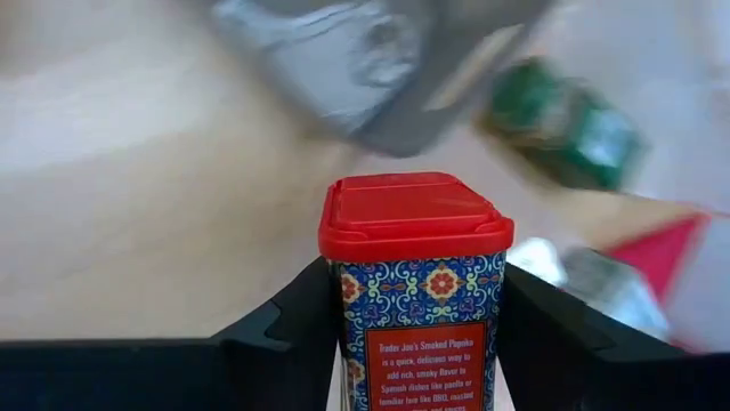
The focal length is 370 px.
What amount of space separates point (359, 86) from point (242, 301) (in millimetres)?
135

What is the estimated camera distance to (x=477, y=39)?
23.6 centimetres

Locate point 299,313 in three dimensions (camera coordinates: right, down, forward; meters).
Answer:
(-0.013, 0.020, 0.070)

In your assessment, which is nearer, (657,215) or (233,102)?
(233,102)

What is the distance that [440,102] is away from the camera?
0.754 feet

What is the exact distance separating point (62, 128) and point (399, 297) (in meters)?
0.17

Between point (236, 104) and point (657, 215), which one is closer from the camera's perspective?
point (236, 104)

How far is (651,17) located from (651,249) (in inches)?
7.84

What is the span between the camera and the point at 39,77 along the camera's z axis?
15.3 centimetres

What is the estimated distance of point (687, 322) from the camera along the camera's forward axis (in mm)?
316

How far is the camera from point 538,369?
0.07m

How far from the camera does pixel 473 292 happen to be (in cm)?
8.5

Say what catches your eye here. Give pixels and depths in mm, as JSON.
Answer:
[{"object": "red-lidded paprika tin", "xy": [416, 287], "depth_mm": 85}]

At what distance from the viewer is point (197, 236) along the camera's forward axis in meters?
0.18

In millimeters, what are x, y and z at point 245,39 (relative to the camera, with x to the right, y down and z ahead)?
(-61, -84, 182)

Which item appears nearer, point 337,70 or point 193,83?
point 193,83

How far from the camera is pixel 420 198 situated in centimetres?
9.9

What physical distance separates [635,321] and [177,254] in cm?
30.0
